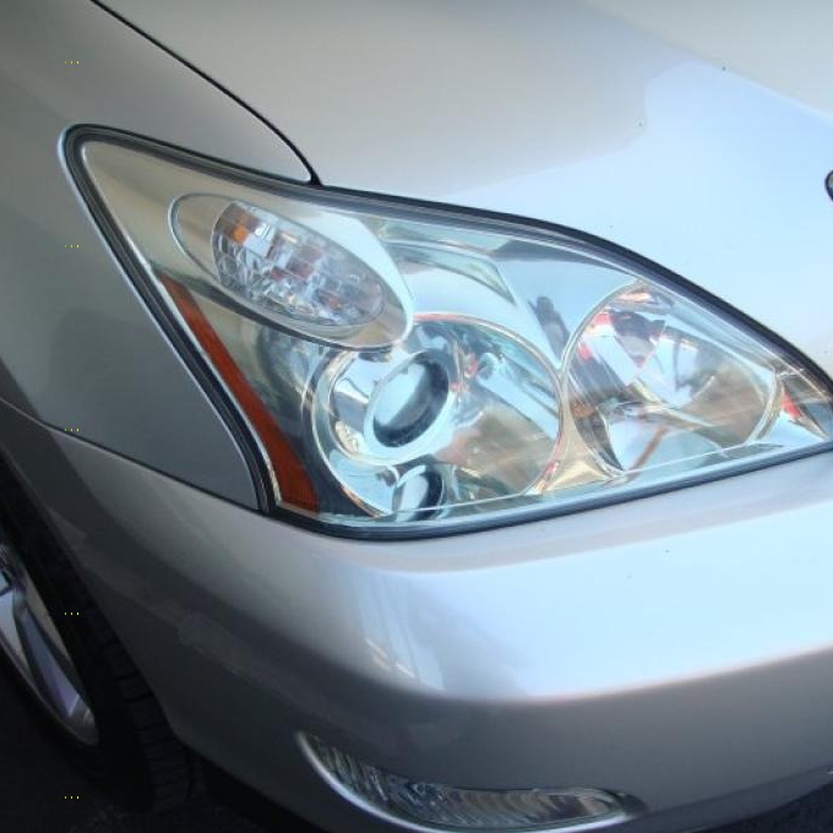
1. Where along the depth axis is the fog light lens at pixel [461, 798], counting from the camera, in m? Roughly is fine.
1.58 m
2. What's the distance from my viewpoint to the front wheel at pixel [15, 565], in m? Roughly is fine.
1.91 m
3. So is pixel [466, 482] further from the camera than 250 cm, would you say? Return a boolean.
false
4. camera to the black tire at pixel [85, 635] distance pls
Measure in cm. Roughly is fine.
173 cm
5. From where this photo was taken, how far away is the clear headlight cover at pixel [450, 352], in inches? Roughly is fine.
61 in
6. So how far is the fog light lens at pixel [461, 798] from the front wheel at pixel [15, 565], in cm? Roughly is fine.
62 cm
